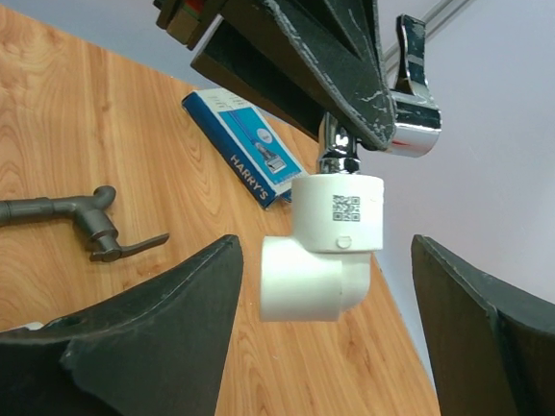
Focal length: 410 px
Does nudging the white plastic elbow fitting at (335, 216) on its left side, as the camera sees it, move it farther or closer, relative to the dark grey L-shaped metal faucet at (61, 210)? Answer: farther
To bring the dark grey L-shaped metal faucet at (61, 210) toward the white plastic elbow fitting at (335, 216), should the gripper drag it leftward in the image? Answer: no
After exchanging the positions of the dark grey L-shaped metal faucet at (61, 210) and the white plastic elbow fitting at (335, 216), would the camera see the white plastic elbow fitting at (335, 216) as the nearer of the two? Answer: no
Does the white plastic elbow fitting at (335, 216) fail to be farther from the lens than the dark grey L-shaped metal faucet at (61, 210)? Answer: yes
